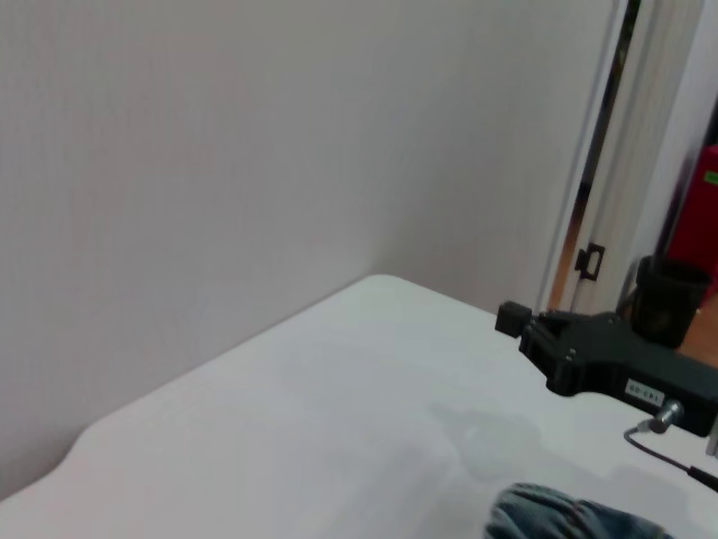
How far does the camera sit from the surface at (695, 29) (cm)? Return JSON.
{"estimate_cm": 159.2}
How far does the camera sit from the surface at (128, 80) (cm)? Return JSON.
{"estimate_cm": 41.7}
How far does the camera sit from the surface at (441, 481) (cm)? Return JSON.
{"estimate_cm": 46.6}
